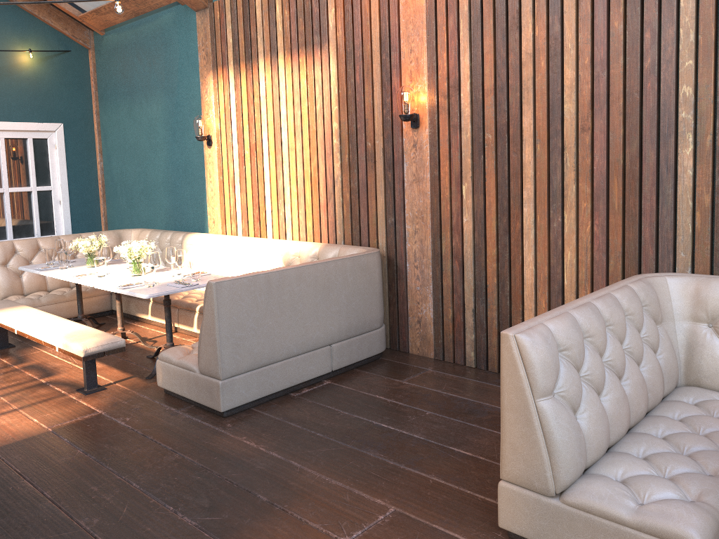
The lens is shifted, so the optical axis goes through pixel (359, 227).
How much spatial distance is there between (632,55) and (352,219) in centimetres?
252

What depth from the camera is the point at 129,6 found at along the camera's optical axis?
7.18 metres

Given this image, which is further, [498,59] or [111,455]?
[498,59]

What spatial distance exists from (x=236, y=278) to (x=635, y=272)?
2.42m

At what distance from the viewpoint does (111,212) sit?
841 centimetres

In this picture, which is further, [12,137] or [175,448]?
[12,137]

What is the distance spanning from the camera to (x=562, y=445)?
2.31 m

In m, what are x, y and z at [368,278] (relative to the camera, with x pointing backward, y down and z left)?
(-4.73, 0.39, -0.07)

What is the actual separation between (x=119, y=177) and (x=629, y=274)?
6568 mm

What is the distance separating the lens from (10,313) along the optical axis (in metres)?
5.18

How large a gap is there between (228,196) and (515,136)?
3327 millimetres

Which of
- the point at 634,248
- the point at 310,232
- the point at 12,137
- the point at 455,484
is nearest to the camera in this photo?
the point at 455,484

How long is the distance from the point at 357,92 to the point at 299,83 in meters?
0.72

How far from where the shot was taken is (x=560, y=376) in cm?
244

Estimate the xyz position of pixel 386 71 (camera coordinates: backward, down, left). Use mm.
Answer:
(-4887, -1225, -213)

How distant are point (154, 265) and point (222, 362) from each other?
126 centimetres

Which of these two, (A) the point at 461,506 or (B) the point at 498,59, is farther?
(B) the point at 498,59

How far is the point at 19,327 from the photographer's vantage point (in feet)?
15.9

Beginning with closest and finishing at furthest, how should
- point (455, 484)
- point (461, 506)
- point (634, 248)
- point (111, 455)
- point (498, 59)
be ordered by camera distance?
point (461, 506) < point (455, 484) < point (111, 455) < point (634, 248) < point (498, 59)

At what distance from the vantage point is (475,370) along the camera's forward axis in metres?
4.54

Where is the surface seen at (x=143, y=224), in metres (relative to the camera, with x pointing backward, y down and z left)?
(-7.86, -0.03, 2.73)

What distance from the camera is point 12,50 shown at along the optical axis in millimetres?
7456

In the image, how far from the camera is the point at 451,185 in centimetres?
461
